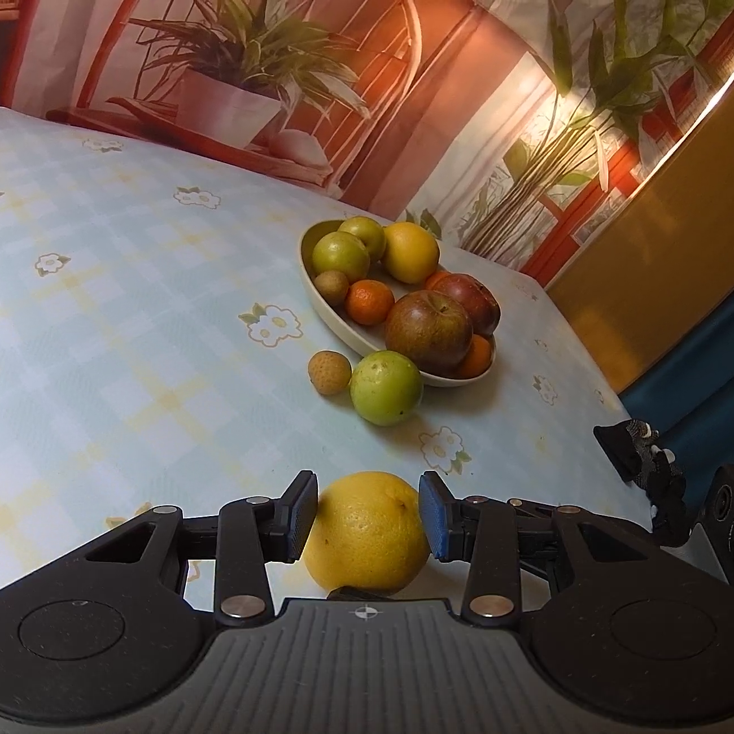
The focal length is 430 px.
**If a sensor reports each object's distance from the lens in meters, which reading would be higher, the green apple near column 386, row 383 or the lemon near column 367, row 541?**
The green apple.

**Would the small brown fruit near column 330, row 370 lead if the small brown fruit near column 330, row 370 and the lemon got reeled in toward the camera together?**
No.

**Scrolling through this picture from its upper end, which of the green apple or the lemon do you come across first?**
The green apple.

